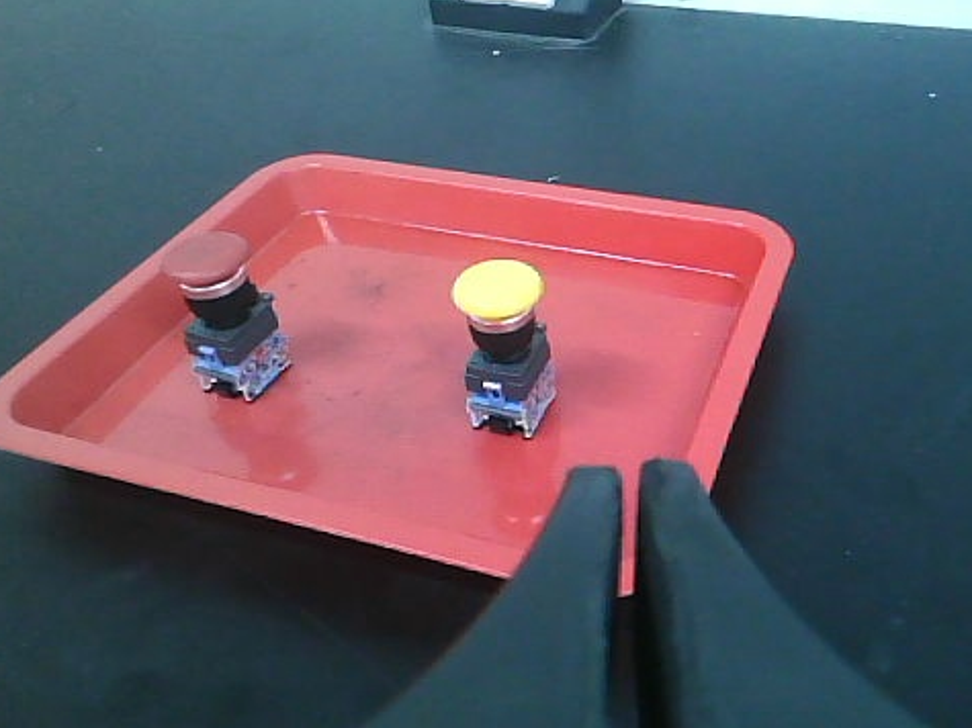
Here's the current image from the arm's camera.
Query: Estimate the real-world distance between the tray located at (363, 450) and the yellow cap located at (498, 289).
Result: 10.3 cm
